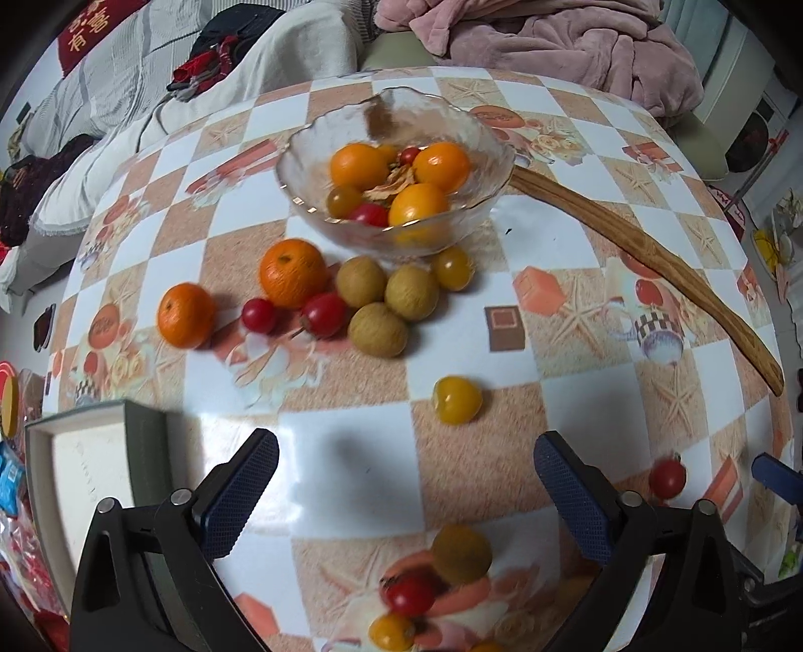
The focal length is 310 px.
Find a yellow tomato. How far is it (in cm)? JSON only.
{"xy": [456, 406], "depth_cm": 12.6}
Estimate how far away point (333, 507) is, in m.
0.127
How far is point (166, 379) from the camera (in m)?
0.150
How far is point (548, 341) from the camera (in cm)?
15.1
